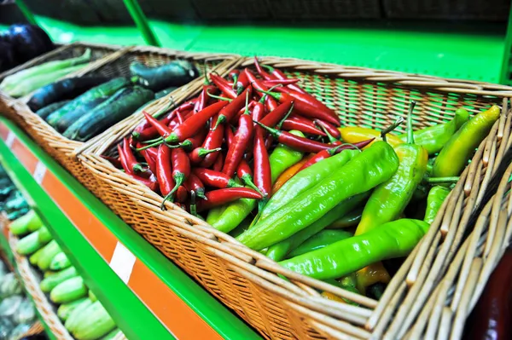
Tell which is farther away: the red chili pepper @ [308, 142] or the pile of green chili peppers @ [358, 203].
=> The red chili pepper.
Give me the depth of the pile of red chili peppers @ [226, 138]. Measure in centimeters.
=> 62 cm.
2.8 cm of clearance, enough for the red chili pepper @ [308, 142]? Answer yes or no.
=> Yes.
